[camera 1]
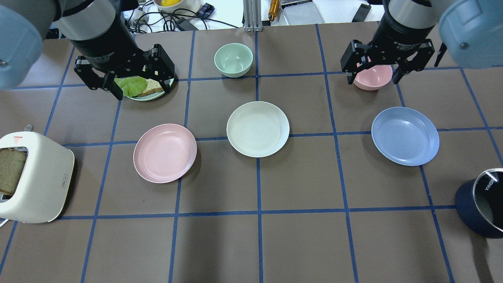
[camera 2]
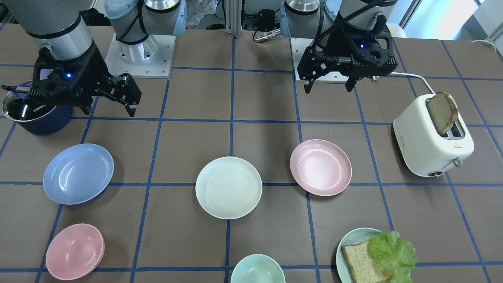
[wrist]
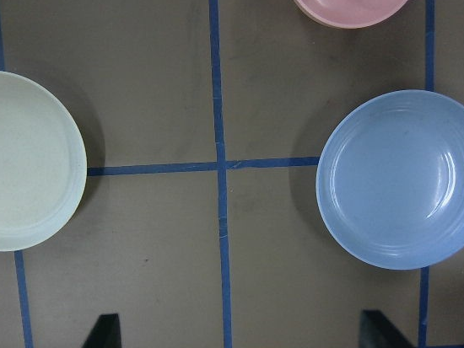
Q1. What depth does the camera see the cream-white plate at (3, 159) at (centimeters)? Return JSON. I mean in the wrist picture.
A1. {"result_cm": 45.2}

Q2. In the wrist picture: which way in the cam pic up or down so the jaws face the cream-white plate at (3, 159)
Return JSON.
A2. {"result": "up"}

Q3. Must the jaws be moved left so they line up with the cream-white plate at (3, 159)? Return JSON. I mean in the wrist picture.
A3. {"result": true}

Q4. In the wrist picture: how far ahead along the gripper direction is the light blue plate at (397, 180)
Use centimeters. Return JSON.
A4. {"result_cm": 29.7}

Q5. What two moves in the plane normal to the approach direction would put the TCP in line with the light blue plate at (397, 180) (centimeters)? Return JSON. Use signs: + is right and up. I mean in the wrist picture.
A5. {"right_cm": 20.5, "up_cm": 2.4}

